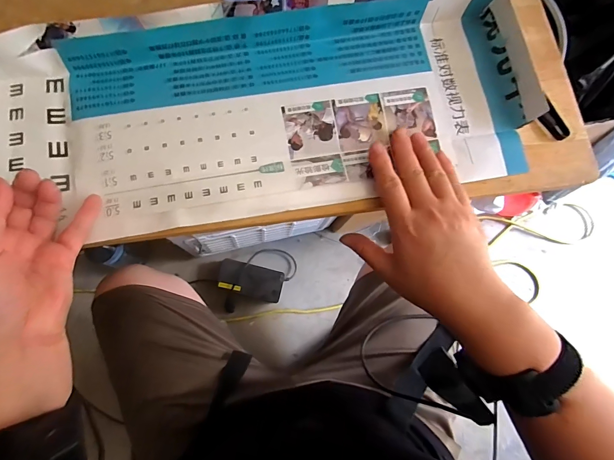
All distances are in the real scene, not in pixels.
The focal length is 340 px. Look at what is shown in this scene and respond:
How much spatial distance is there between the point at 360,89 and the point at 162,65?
188 millimetres

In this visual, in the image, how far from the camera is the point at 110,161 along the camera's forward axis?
0.923 feet

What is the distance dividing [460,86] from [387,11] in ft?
0.323

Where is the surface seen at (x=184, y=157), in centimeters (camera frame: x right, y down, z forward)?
(-10.9, -6.4, 28.8)

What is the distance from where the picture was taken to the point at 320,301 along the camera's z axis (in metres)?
0.981

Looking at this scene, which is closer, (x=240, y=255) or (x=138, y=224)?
(x=138, y=224)

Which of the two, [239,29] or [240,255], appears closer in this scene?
[239,29]

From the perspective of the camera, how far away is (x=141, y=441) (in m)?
0.445

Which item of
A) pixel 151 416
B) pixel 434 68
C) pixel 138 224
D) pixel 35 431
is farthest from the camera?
pixel 151 416

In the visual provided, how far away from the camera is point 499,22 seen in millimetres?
332

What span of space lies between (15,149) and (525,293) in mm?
1197

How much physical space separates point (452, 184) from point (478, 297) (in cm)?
9.5

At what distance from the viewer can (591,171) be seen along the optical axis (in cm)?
33.2

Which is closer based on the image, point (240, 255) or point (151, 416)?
point (151, 416)

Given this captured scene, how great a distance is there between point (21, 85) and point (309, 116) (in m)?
0.264

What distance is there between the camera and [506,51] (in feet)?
1.091

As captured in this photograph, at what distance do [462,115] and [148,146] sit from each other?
0.290 meters

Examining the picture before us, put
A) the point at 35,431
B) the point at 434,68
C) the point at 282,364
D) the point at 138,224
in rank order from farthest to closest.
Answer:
the point at 282,364 > the point at 434,68 > the point at 138,224 > the point at 35,431

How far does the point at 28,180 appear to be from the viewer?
0.229 meters

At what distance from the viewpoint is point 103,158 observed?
0.918 feet

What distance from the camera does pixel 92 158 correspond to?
0.279 m

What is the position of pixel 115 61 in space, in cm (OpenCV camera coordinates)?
(-17.7, -15.5, 29.4)

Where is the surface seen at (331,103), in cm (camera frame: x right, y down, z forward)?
(2.1, -11.6, 31.3)
